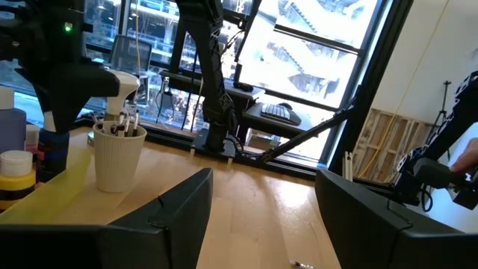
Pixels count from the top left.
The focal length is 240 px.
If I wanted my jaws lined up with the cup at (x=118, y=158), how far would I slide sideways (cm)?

Approximately 21.2cm to the left.

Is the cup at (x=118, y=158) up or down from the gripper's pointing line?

It's down in the gripper's frame.

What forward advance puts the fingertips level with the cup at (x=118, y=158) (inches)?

10.2in along the approach axis.

